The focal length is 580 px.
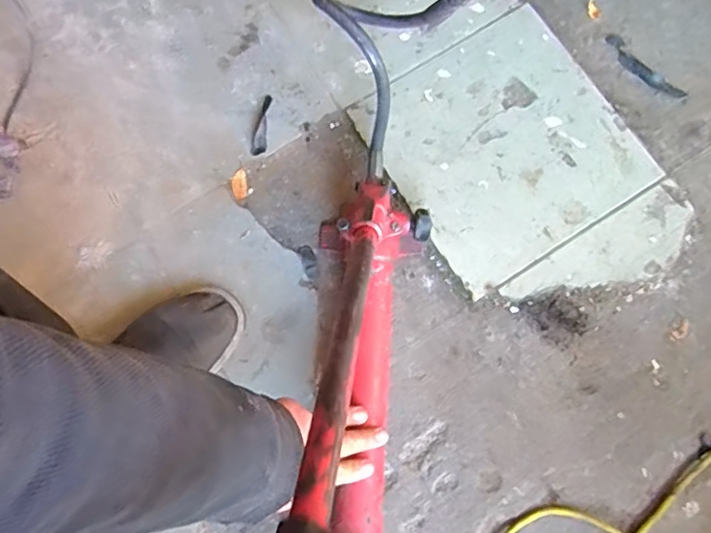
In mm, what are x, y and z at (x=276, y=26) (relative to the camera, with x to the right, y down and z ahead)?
(-108, -329, 799)

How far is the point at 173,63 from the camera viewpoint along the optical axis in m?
0.788

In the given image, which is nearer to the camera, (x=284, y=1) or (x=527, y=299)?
(x=527, y=299)

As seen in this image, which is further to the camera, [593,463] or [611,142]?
[611,142]

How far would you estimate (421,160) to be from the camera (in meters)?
0.757

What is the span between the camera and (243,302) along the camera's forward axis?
72.5cm

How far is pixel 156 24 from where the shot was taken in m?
0.800

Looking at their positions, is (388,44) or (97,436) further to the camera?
(388,44)

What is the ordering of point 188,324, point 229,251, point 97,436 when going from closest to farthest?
point 97,436 < point 188,324 < point 229,251

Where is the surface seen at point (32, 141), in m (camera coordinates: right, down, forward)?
(-0.423, -0.163, 0.763)

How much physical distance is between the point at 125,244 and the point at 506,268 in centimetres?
48.2

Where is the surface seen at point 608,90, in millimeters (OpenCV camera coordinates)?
(338, -236, 780)

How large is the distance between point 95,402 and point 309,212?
1.709ft

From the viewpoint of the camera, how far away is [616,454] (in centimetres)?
69.1

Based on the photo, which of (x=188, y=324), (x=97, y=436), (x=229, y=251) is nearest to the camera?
(x=97, y=436)

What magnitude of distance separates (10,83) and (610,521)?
93.5 cm

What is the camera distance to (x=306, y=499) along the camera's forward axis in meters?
0.310

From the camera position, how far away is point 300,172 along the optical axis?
0.768m

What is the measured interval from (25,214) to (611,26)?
0.820 m

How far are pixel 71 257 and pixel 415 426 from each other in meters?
0.477

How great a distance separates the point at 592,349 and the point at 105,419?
60.8cm

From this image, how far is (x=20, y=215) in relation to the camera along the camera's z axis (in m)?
0.746

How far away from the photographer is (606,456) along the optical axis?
0.692 meters
